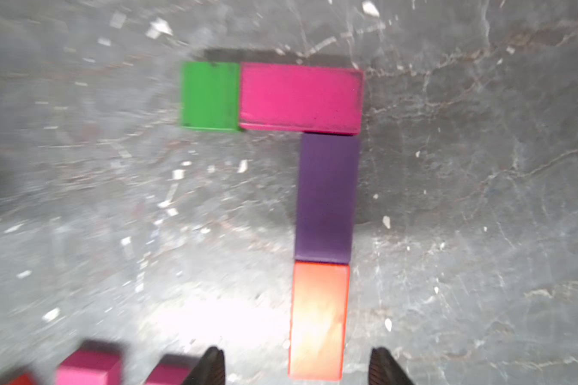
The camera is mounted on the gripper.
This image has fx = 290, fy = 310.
How far away from the fingertips is the green block at (211, 81)? Tell me briefly.
The fingertips are 122 millimeters from the green block at (211, 81).
In this image, is the magenta-pink bar block at (297, 99) less than 300 millimeters from the tips of the fingers? Reply YES or NO.
YES.
Along the gripper frame's vertical axis, how far is the pink cube at (165, 380) from where the gripper points? Tell me briefly.
72 millimeters down relative to the gripper axis.
Would the pink cube at (165, 380) remain out ahead of the end effector after it moves 88 millimeters forward? Reply YES or NO.
NO.
Does the pink cube at (165, 380) lie on the left-hand or right-hand side of the gripper? Tell me briefly.
Left, judging by the image.
